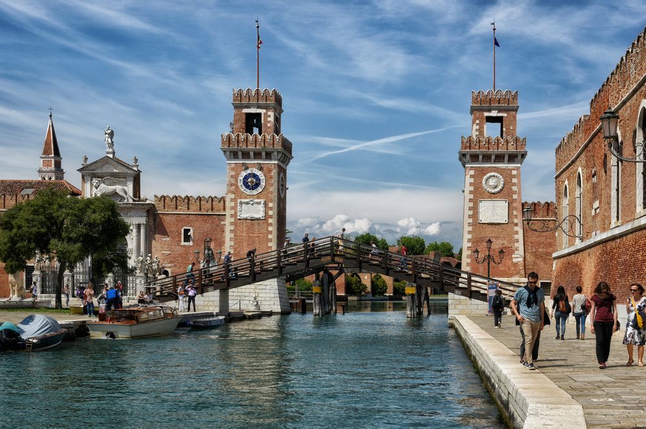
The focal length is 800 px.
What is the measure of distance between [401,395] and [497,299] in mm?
9757

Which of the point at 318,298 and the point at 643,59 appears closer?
the point at 643,59

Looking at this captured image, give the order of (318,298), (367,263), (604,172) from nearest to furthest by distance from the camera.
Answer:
(604,172), (367,263), (318,298)

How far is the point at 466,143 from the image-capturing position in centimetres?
4759

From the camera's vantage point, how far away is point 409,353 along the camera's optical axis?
24062mm

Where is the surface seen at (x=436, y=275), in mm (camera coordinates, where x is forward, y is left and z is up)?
(35094, -4985, -2684)

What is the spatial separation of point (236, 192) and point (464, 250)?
14.2 m

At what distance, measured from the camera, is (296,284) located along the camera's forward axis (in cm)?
7088

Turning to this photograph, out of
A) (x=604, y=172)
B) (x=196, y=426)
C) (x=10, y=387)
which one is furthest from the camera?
(x=604, y=172)

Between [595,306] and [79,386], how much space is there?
10492 millimetres

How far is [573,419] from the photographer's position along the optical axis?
8875 mm

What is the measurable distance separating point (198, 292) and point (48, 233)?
25.5ft

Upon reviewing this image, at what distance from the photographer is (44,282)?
49.8 meters

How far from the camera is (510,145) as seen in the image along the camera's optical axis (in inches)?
1873

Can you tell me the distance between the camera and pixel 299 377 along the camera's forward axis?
18.5 meters

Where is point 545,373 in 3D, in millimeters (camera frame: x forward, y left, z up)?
(12766, -3559, -2547)

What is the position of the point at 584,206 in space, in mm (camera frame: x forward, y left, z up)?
(29844, -9795, 302)

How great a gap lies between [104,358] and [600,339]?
44.2 feet

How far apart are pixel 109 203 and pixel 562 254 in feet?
72.0

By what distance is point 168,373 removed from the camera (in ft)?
61.9

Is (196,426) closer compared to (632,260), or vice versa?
(196,426)

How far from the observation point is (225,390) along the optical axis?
16359 mm

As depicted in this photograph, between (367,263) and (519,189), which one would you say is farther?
(519,189)
